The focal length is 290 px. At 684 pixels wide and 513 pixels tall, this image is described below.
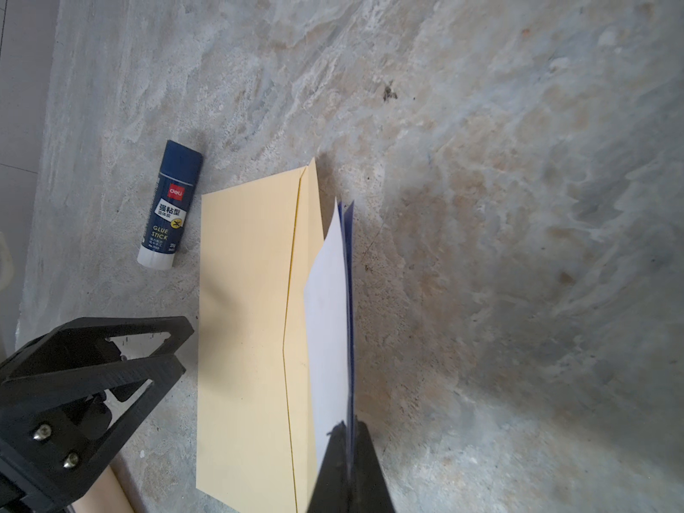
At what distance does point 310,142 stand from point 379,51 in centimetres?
6.2

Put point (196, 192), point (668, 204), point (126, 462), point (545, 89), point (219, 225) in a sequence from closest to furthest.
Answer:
point (668, 204)
point (545, 89)
point (219, 225)
point (196, 192)
point (126, 462)

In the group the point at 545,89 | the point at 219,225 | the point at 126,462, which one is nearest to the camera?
the point at 545,89

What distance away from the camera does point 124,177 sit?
1.063ft

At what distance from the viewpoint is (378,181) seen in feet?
0.53

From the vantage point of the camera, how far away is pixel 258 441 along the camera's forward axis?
0.625 ft

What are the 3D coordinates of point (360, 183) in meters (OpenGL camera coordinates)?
(0.010, 0.039, -0.169)

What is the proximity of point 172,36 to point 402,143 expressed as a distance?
0.899 ft

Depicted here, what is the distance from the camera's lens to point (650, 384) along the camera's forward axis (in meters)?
0.10

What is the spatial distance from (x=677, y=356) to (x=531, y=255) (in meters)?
0.06

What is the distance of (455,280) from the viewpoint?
0.447 feet

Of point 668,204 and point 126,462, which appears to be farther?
point 126,462

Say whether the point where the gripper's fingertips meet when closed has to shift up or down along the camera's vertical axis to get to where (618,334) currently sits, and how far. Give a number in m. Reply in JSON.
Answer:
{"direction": "up", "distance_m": 0.029}

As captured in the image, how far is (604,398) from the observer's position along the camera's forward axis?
0.340 feet

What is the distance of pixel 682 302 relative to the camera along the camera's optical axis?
96 mm

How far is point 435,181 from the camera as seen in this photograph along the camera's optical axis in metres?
0.15

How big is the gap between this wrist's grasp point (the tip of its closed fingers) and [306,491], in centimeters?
10.9

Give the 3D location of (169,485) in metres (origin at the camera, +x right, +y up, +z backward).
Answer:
(-0.149, -0.185, -0.240)

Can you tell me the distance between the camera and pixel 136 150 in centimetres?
31.4

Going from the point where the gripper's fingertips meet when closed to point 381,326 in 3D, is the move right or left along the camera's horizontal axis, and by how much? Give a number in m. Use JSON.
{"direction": "right", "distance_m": 0.020}

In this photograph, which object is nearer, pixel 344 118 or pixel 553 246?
pixel 553 246

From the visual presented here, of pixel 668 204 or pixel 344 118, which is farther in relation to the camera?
pixel 344 118

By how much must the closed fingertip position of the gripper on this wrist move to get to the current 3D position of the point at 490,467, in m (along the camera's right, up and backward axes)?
(0.065, -0.031, -0.029)

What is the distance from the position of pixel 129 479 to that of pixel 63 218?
33.8cm

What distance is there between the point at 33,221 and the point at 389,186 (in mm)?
609

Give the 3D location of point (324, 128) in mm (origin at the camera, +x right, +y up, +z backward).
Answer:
(-11, 74, -186)

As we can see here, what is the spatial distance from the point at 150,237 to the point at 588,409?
0.29m
